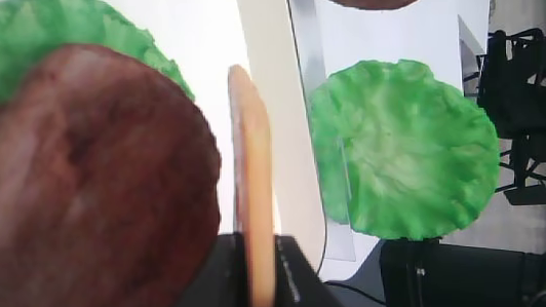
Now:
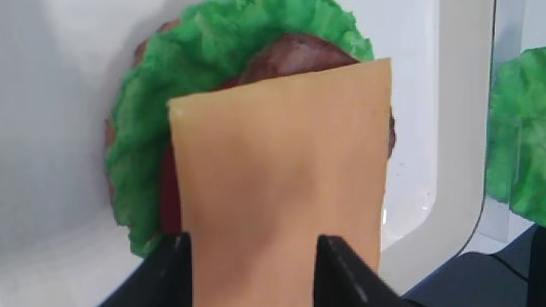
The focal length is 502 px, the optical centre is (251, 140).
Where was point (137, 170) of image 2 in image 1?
out of view
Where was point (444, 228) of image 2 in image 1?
hidden
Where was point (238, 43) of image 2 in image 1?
[10, 63]
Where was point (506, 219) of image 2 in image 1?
[350, 239]
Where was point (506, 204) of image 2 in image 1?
[347, 225]
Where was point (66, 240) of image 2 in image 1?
out of view
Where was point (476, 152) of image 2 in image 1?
[309, 174]
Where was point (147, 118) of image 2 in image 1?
out of view
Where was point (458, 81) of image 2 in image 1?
[277, 107]
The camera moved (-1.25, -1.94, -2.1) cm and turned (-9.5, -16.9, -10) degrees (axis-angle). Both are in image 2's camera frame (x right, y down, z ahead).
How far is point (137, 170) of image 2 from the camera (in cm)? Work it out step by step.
Match in image 1: out of view, so can't triangulate
Depth: about 15.4 cm
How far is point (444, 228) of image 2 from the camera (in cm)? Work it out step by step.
Match in image 1: hidden, so can't triangulate
Depth: about 29.2 cm
